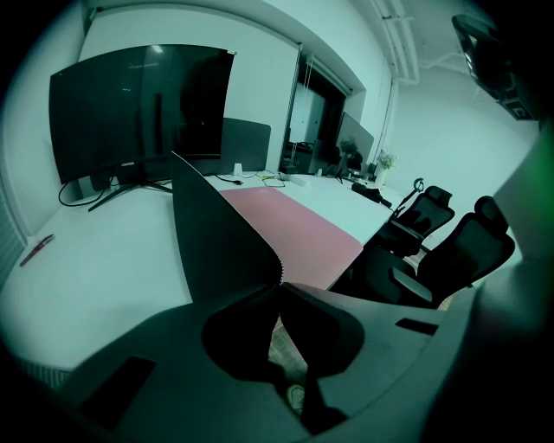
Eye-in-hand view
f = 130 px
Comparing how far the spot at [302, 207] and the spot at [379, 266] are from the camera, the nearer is the spot at [302, 207].
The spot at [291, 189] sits 0.561 m from the camera.
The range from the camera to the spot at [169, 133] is 0.289 m.
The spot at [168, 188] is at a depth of 0.360 m.
